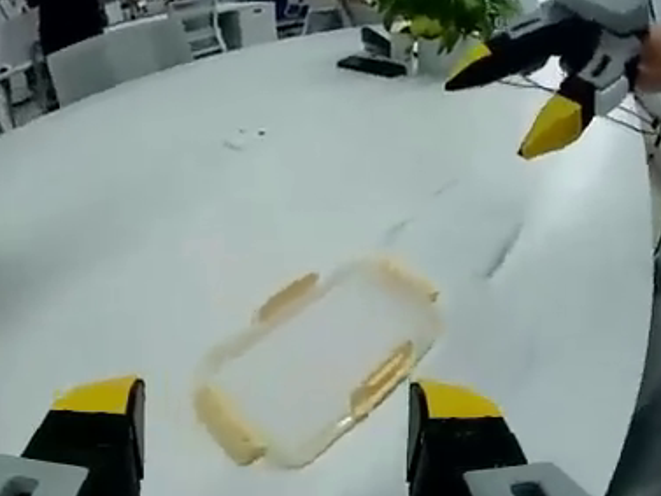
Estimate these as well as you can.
Q: Estimate the camera's range to the white tabletop at (162, 183). A rough figure will do. Say it as you would aloud.
A: Seventeen inches.
Q: Measure how far the white tabletop at (162, 183) and the container at (319, 361) are from each other. A rough figure will do. Say it as you would aloud.
A: Thirteen inches.
Q: distance from camera to pixel (116, 433)? A rough figure will do. Say it as you would aloud.
A: Three inches.
Q: I want the one farther from the camera, the container at (319, 361) or pixel (141, 51).
A: Pixel (141, 51).
Q: Pixel (530, 358) — depth? A rough figure will do. Say it as you would aloud.
A: Ten inches.
Q: What is the distance between the camera and pixel (535, 155)? A rough figure will do. Say it as you would aloud.
A: Eight inches.
